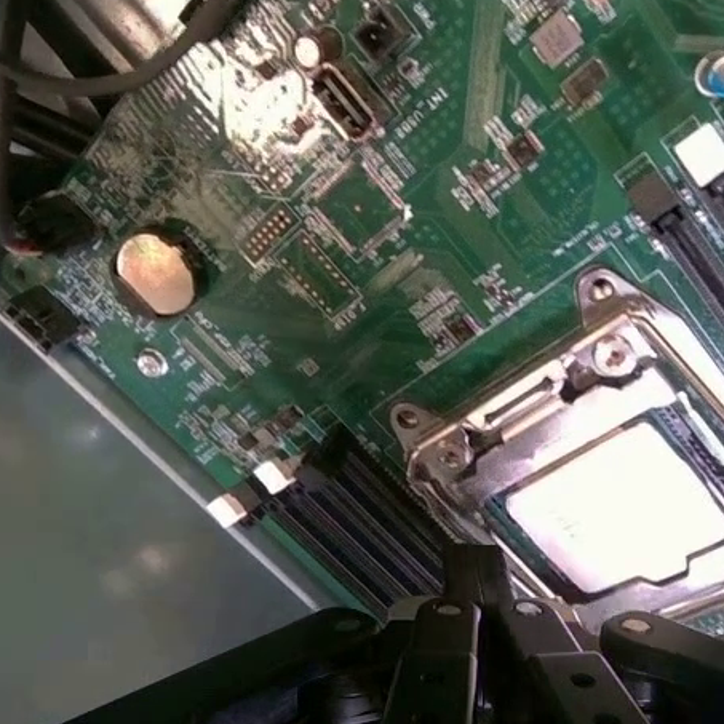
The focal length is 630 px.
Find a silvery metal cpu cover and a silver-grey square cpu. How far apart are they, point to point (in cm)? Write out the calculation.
Silvery metal cpu cover: pixel (454, 457), depth: about 15.5 cm
Silver-grey square cpu: pixel (620, 497), depth: about 14.8 cm
Gap in the image plane: about 4.0 cm
Depth gap = 15.5 - 14.8 = 0.7 cm
Straight-line distance = sqrt(gap in the image plane^2 + depth gap^2) = sqrt(4.0^2 + 0.7^2) = 4.1 cm
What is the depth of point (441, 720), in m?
0.076
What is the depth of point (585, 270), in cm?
13.2
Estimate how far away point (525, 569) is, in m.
0.166
